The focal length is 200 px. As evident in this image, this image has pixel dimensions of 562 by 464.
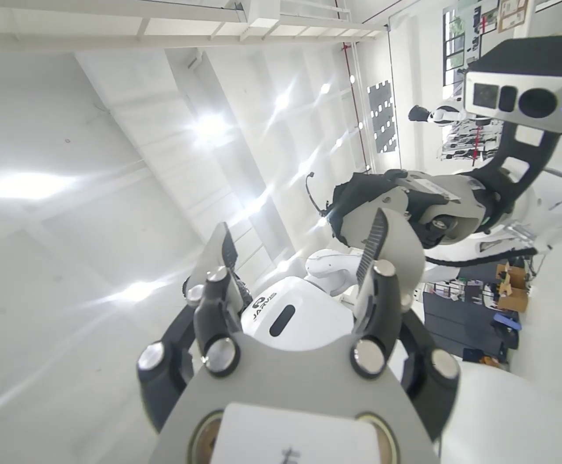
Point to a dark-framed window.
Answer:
[454,57]

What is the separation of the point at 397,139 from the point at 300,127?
3.38 meters

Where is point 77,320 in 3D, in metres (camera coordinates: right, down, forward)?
(-2.283, 1.073, 2.029)

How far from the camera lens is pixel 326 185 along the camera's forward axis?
532.9 centimetres

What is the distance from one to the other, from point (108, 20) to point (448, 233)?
2.75 m

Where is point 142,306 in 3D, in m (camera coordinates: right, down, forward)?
(-1.976, 1.147, 2.502)

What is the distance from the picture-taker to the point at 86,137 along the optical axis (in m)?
2.06

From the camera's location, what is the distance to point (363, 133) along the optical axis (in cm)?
626.0

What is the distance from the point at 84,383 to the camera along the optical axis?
2.09 meters

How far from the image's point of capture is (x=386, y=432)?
49 mm

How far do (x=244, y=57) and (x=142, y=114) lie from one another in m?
2.02

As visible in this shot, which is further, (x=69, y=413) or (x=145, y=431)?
(x=145, y=431)

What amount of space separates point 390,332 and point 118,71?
307.2 cm

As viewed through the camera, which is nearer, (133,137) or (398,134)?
(133,137)

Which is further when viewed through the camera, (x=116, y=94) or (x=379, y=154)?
(x=379, y=154)

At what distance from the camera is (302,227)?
479.0 centimetres

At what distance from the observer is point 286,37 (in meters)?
3.36

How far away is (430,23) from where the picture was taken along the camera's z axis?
4.38 metres
